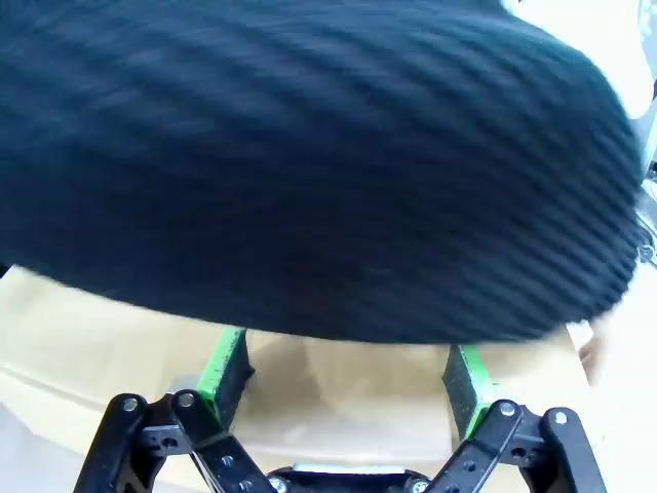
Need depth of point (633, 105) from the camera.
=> 406 mm
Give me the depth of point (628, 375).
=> 255 mm
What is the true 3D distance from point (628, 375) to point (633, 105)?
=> 425 mm
